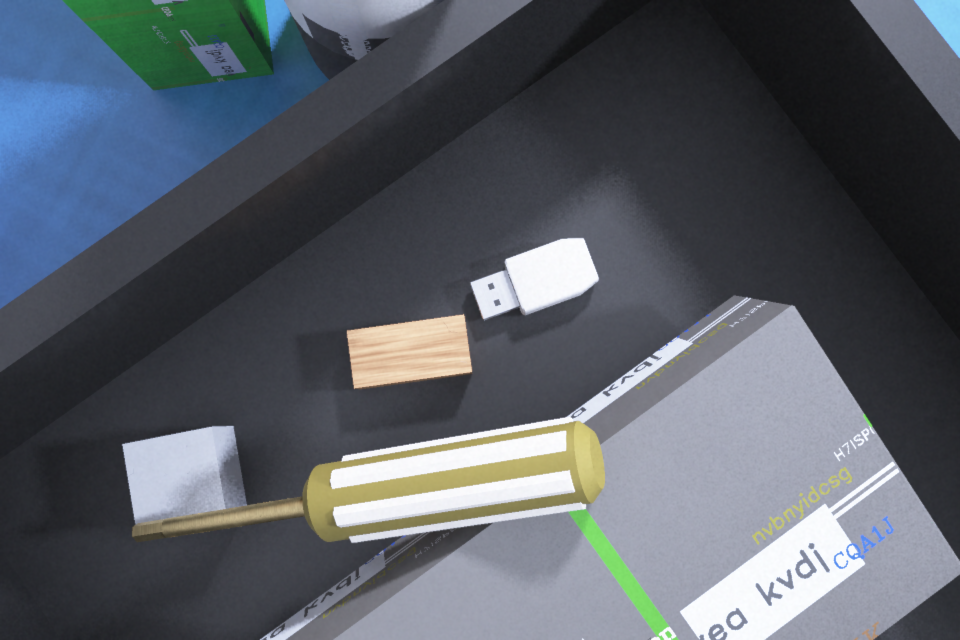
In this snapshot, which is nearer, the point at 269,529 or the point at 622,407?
the point at 622,407

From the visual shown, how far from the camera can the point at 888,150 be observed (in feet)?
0.928

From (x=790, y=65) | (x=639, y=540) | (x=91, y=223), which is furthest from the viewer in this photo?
(x=91, y=223)

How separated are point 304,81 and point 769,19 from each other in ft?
0.470

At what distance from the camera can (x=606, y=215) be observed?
321 mm

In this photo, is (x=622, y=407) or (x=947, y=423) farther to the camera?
(x=947, y=423)

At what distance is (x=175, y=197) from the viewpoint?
0.249 metres

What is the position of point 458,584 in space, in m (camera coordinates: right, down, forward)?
(-0.005, 0.066, 0.256)

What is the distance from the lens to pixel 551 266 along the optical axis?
0.310 meters

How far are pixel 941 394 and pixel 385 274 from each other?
0.573ft

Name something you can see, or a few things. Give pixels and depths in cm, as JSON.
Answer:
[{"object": "screwdriver", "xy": [429, 486], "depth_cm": 24.9}, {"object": "cube", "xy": [184, 474], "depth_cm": 28.9}]

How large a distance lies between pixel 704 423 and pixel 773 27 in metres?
0.119

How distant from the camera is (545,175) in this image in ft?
1.059

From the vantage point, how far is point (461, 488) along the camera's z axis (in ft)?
0.808

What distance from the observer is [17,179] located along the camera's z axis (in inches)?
12.84

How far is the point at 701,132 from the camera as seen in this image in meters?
0.324

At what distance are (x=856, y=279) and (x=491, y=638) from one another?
0.159 m

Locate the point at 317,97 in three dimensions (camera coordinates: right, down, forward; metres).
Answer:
(-0.040, -0.054, 0.251)
